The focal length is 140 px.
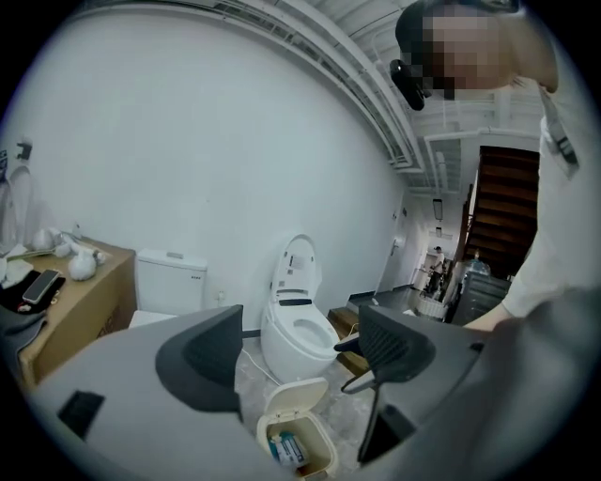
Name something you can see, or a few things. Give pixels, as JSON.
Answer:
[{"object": "bin", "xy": [318, 463]}]

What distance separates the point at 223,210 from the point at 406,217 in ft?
10.984

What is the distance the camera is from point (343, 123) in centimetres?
121.6

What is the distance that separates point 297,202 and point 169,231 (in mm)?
888

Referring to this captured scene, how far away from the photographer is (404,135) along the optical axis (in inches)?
52.63

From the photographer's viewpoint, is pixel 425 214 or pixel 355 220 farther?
pixel 425 214

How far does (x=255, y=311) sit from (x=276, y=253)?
1.682 feet

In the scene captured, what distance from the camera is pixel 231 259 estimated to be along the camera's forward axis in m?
0.882

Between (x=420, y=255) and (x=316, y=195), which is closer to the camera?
(x=316, y=195)

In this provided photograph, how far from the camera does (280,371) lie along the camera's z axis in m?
0.725

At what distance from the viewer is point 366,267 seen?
1.941 meters

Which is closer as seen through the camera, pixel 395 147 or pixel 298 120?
pixel 298 120

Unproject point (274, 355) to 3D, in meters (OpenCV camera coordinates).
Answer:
(-0.176, 0.756, 0.767)

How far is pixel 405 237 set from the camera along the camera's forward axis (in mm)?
2825

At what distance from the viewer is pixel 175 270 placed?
20.96 inches

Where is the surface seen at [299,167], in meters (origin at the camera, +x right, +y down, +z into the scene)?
(-0.021, -0.569, 1.041)

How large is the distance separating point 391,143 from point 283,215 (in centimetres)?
197.4

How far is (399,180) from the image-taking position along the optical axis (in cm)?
220.5
